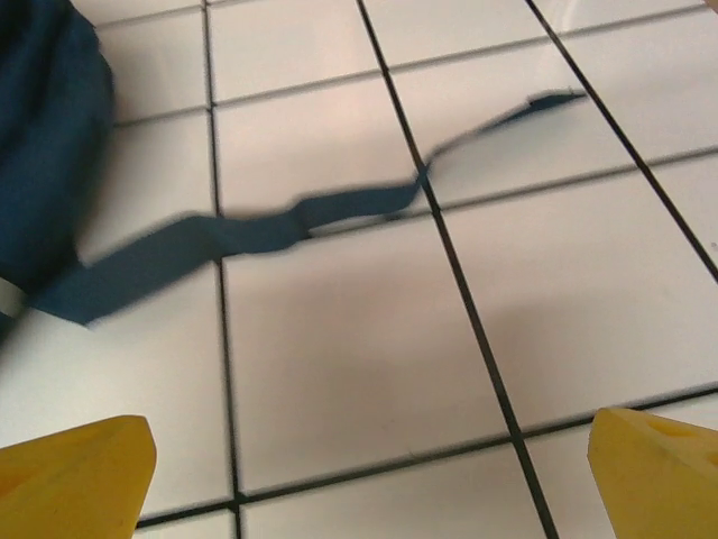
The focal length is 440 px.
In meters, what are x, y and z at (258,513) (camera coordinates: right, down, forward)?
(-0.034, 0.081, 0.148)

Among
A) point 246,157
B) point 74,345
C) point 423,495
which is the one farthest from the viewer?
point 246,157

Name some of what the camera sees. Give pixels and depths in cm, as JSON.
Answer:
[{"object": "loose strap", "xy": [259, 230], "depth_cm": 20.1}, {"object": "backpack", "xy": [51, 135], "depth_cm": 18.4}]

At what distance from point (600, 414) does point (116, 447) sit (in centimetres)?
9.4

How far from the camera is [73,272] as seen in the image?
0.624 ft

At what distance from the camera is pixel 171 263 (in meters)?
0.194

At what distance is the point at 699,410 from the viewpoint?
0.505ft

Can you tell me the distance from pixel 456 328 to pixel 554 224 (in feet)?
0.223

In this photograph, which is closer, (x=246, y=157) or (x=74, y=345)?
(x=74, y=345)

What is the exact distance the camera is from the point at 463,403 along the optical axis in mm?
161

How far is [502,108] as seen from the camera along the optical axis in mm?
232

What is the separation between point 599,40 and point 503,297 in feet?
0.588

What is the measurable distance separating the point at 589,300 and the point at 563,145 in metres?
0.084

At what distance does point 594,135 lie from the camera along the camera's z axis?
219mm

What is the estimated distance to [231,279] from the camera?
19.3 cm

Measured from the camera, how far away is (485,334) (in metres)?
0.173

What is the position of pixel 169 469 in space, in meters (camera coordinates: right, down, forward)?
(-0.067, 0.070, 0.157)

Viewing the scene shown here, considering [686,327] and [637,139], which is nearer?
[686,327]
